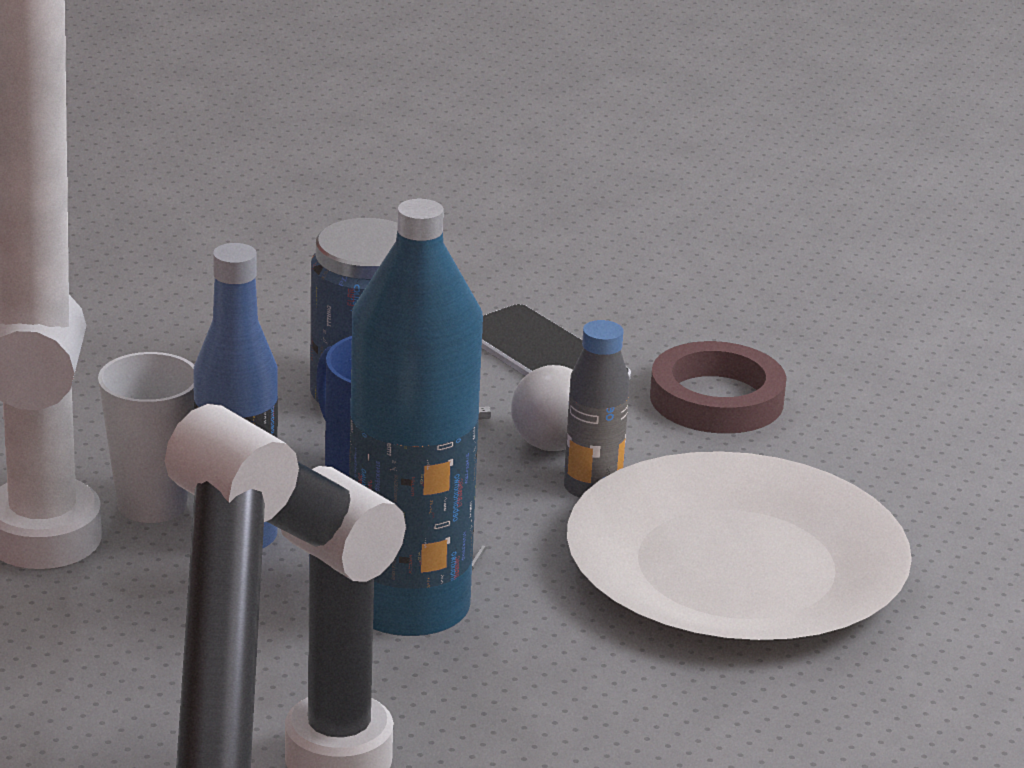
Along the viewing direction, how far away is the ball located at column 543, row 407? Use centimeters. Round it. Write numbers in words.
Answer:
Two hundred thirteen centimetres.
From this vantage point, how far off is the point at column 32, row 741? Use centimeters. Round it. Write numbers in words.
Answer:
One hundred eighty-two centimetres.
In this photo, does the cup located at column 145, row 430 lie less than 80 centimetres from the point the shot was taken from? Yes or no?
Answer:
No.
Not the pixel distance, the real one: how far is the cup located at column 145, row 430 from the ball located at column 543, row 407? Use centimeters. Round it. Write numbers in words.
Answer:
Thirty-one centimetres.
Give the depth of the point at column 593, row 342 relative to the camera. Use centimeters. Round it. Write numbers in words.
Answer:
Two hundred five centimetres.
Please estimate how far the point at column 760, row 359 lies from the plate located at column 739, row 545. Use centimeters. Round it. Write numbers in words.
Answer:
Twenty-five centimetres.
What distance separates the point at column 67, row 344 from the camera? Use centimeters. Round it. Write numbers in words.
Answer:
One hundred ninety-two centimetres.
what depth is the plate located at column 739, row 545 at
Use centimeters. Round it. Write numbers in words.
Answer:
Two hundred six centimetres.
